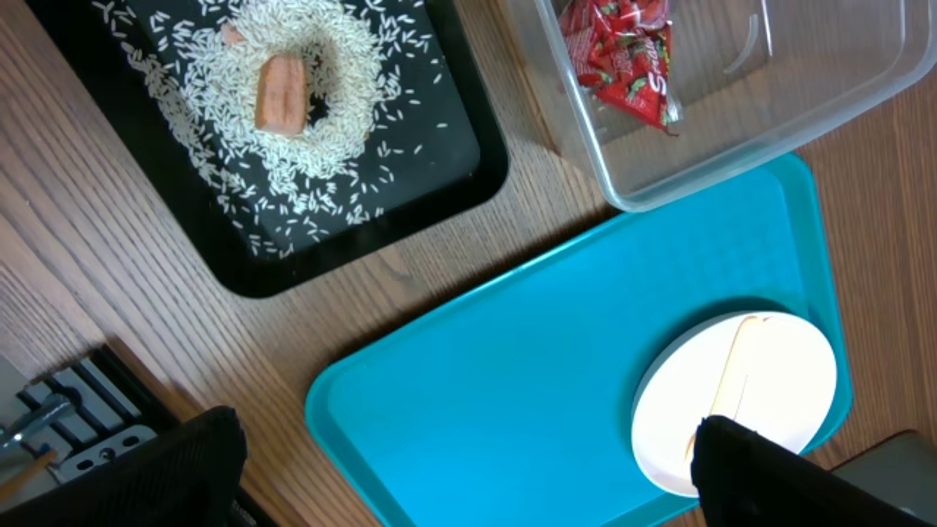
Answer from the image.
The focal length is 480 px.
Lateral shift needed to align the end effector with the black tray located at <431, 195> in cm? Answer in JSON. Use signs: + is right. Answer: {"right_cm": -2.6}
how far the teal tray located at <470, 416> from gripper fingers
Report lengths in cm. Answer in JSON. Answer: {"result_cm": 30.1}
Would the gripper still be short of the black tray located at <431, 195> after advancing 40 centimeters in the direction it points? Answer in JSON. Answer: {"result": false}
